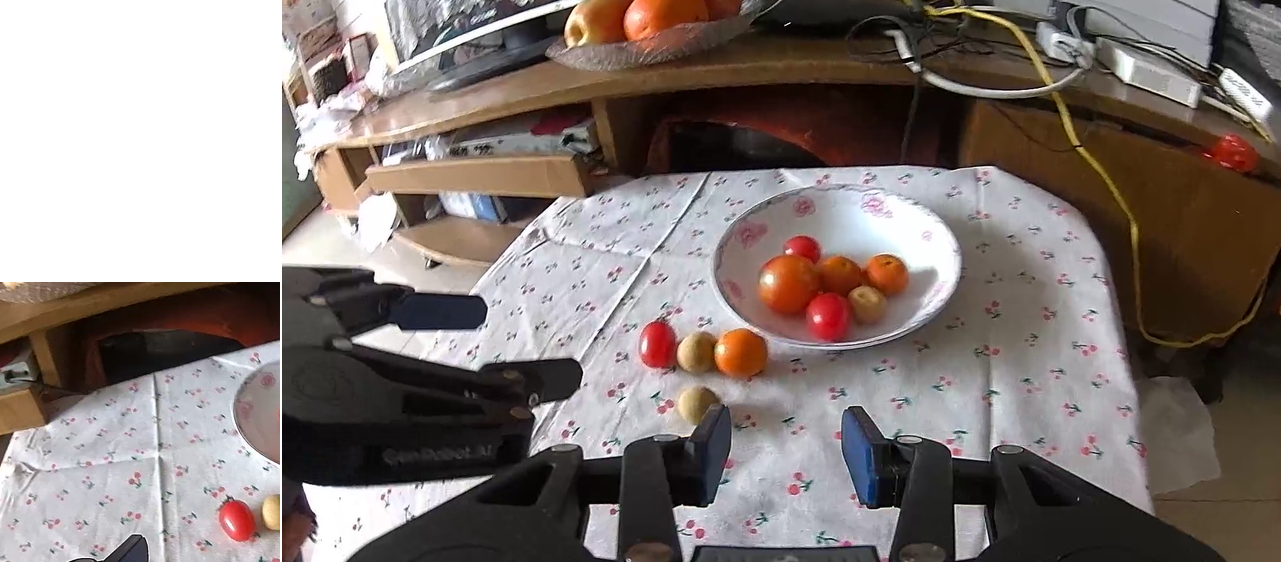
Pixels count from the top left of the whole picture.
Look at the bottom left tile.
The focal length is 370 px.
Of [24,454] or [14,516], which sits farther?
[24,454]

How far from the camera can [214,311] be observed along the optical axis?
1.555 feet

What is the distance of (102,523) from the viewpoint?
31.4 cm

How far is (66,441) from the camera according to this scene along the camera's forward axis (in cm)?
41.3

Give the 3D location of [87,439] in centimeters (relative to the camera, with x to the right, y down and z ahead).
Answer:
(-5.8, 1.8, 40.3)

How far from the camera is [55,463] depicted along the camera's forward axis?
38.7 centimetres

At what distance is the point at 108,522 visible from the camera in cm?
31.3

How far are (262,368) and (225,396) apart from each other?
5.4cm

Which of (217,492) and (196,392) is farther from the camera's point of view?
(196,392)

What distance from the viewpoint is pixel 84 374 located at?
51.1 centimetres

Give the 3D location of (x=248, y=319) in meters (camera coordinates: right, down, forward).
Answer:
(0.144, -0.144, 0.478)

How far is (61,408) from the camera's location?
460mm

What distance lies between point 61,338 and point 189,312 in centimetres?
17.4

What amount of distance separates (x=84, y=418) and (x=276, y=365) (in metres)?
0.230

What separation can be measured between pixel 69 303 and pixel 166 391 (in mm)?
153

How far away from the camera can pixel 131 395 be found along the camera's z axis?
44.5cm

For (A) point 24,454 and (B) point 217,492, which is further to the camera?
(A) point 24,454
